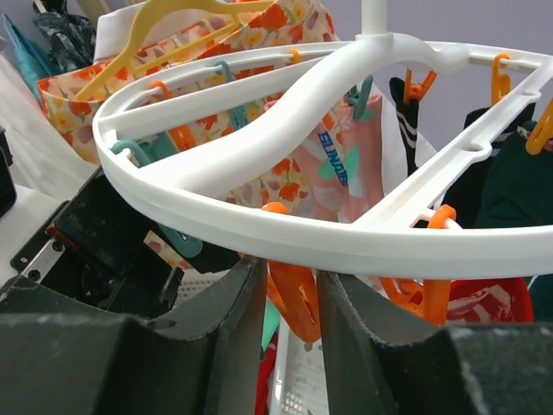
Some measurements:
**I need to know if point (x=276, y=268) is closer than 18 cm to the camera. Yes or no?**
yes

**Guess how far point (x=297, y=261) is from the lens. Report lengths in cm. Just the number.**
12.2

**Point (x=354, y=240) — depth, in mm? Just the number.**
114

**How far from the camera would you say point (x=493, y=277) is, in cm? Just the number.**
11.5

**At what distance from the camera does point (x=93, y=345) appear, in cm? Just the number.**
3.3

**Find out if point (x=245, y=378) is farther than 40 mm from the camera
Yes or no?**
yes

